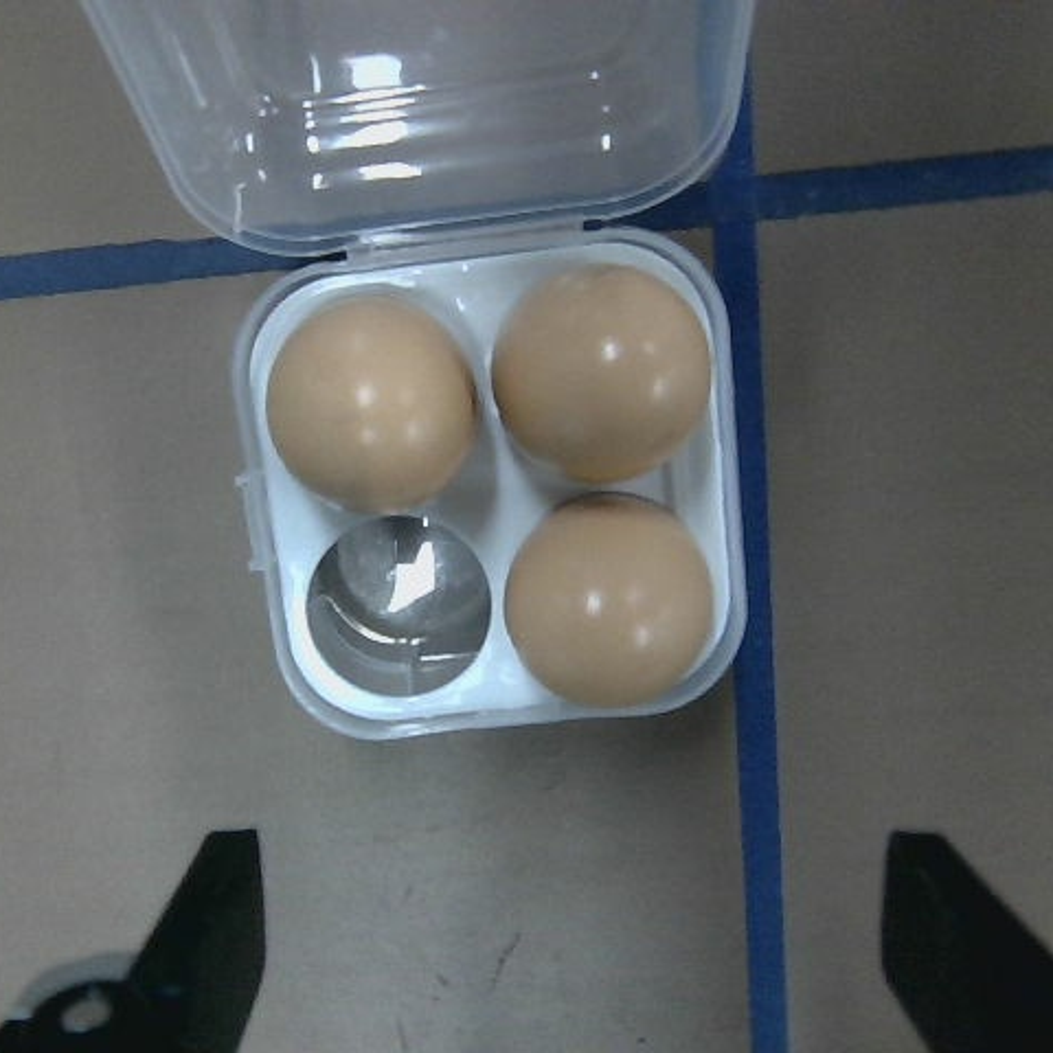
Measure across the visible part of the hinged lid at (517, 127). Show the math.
Physical size ≈ 13.3 cm
Edges: (145, 127), (731, 127)
Size in the image = 731 - 145 = 586 px
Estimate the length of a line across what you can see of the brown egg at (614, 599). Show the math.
Physical size ≈ 4.1 cm
Edges: (505, 599), (711, 599)
Size in the image = 711 - 505 = 206 px
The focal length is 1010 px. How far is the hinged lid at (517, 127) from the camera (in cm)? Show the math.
Distance from the camera = focal length · physical size / size in the image = 1010 · 13.3 / 586 = 22.9 cm
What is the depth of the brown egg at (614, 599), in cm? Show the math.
Distance from the camera = focal length · physical size / size in the image = 1010 · 4.1 / 206 = 20.1 cm
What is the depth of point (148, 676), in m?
0.262
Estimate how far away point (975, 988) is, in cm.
11.2
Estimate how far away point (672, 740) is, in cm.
26.1
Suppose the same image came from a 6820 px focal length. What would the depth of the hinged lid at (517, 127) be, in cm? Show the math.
Distance from the camera = focal length · physical size / size in the image = 6820 · 13.3 / 586 = 154.8 cm
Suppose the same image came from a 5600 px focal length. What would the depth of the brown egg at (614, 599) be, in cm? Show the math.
Distance from the camera = focal length · physical size / size in the image = 5600 · 4.1 / 206 = 111.5 cm
